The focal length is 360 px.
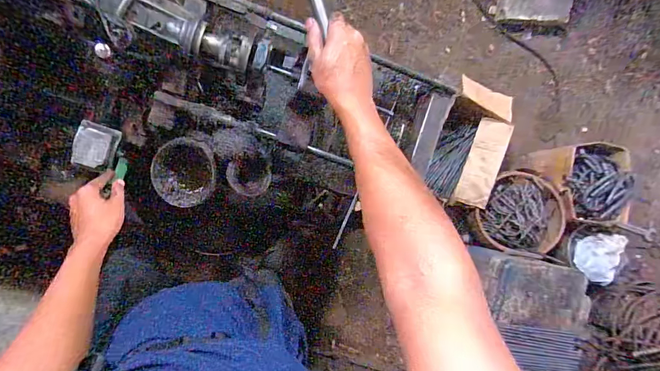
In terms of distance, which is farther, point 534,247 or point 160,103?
point 534,247

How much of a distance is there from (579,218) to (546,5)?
0.840m

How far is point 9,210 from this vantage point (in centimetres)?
99.8

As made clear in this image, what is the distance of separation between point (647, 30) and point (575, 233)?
0.966m

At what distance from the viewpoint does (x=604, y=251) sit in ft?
4.814

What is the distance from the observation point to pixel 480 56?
153.1cm

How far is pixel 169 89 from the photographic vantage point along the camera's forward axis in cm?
61.0

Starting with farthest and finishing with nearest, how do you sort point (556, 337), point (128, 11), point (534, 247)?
point (534, 247) → point (556, 337) → point (128, 11)

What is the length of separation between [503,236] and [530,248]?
0.353ft

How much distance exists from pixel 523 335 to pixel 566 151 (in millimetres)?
703

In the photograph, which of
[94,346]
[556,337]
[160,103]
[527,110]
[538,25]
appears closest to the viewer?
[94,346]

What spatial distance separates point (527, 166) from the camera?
5.133ft

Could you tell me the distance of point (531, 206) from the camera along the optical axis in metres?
1.384

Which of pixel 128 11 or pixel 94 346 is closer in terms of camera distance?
pixel 94 346

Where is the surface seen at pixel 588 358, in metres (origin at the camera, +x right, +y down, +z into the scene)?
(1.141, 0.777, 1.655)

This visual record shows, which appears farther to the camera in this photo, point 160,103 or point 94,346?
point 160,103

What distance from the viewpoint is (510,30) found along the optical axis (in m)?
1.566

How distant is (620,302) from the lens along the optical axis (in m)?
1.582

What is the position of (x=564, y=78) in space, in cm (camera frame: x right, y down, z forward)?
(107.5, -49.0, 179.0)

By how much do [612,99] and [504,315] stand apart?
4.123 ft

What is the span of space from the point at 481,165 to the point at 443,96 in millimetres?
769

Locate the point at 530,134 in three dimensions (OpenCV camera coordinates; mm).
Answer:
(867, -218, 1665)

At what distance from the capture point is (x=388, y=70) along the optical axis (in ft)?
2.527
